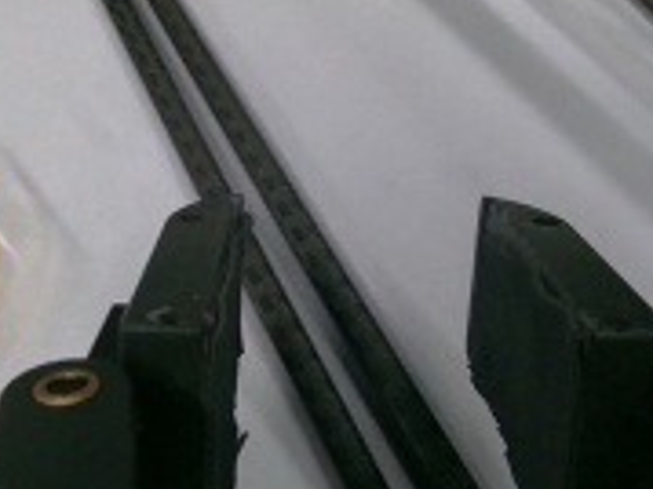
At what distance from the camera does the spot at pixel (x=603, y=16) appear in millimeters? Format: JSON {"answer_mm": 146}
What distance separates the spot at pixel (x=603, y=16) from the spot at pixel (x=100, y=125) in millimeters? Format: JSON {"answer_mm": 93}
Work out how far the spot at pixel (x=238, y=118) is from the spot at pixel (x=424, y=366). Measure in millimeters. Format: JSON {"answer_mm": 52}
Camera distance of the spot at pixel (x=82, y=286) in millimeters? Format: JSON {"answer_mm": 123}
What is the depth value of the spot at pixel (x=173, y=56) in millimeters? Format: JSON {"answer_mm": 139}
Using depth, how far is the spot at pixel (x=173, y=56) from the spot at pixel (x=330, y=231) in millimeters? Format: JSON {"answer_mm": 43}
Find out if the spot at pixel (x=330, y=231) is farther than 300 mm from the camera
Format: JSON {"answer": false}
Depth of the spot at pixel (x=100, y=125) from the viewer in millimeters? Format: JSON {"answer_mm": 133}
